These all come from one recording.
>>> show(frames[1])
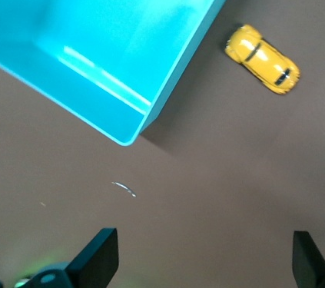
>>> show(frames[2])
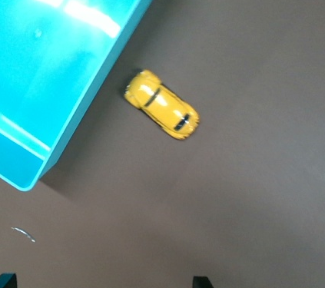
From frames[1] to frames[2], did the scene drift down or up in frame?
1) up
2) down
2
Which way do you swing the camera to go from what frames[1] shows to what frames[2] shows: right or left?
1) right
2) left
1
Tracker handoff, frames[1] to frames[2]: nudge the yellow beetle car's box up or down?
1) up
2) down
2
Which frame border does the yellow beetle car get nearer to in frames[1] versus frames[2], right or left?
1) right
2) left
1
